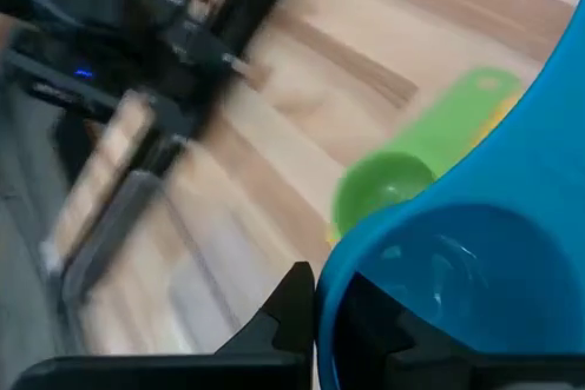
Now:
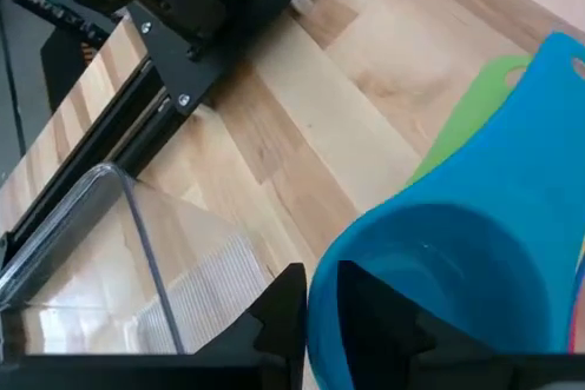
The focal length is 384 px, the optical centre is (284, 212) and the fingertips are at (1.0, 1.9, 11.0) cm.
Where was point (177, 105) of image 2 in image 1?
[173, 142]
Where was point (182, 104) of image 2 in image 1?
[176, 140]
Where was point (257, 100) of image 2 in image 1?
[225, 131]
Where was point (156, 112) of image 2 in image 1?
[158, 149]
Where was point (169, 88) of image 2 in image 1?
[166, 132]
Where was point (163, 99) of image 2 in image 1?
[161, 140]
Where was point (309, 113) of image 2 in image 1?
[256, 133]
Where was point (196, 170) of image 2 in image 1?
[191, 182]
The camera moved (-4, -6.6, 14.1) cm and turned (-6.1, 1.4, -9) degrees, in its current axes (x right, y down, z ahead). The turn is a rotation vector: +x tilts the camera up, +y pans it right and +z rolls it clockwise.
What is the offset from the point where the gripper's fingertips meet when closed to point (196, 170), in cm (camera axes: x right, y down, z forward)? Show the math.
Same point in image 1: (191, 182)
Lens distortion: small
With the camera's turn undone = (191, 182) rotated by (6.1, -1.4, 9) degrees = (189, 125)
Parallax in y = 125 - 170 = -45 px
Pixels from centre = 125 - 212 = -87 px
Depth = (focal length * move down - pixels from centre * move ahead) / parallax = (384 * (-6.6) - (-87) * 14.1) / (-45) = (-2534.4 - (-1226.7)) / (-45) = -1307.7 / (-45) = 29.1 cm
Right of the camera = (x - centre x) * depth / focal length = (196 - 284) * 29.1 / 384 = -6.7 cm
Down from the camera = (y - centre y) * depth / focal length = (170 - 212) * 29.1 / 384 = -3.2 cm
Offset = (right, down, depth) - fingertips = (-6.7, -3.2, 29.1) - (1.0, 1.9, 11.0) = (-7.7, -5.1, 18.1) cm
Would closing now pinch that exact spot? no
